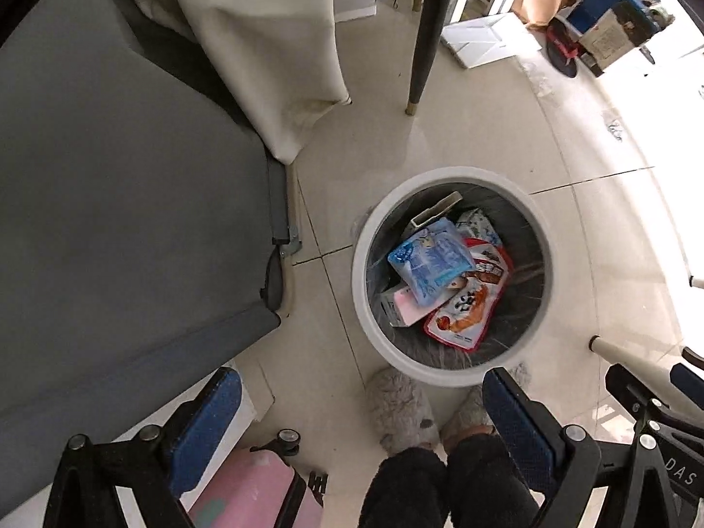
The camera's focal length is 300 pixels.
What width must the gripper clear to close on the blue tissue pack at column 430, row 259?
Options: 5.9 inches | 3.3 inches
3.3 inches
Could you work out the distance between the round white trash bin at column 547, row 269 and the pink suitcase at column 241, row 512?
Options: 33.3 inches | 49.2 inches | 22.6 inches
22.6 inches
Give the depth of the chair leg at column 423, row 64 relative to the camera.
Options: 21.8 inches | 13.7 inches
13.7 inches
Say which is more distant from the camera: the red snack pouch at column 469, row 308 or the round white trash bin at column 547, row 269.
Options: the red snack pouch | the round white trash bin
the red snack pouch
